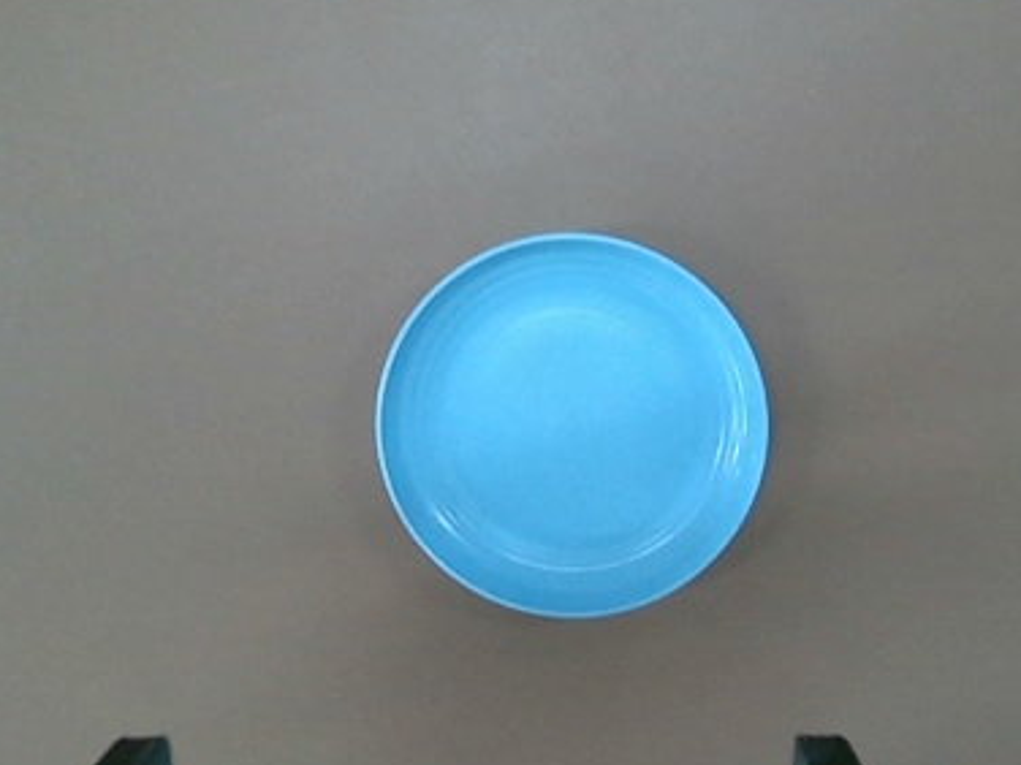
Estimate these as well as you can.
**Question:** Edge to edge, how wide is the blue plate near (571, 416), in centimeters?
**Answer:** 19.8

